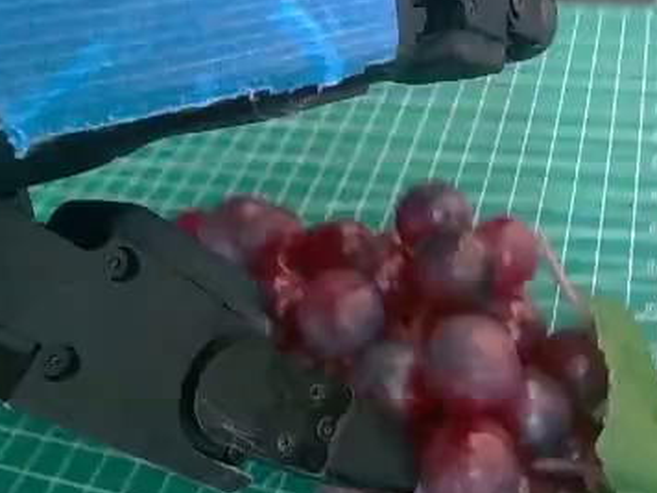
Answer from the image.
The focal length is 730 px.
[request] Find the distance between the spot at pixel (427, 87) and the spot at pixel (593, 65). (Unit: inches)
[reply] About 2.7 in.
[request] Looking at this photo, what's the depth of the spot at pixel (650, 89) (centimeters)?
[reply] About 26.3 cm.
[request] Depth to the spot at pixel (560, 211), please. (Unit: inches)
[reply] About 9.0 in.
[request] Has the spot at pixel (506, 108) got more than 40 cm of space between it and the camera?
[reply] No.
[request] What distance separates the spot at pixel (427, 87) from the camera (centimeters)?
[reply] About 28.6 cm.
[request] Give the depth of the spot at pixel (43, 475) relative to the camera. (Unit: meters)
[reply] About 0.197 m.
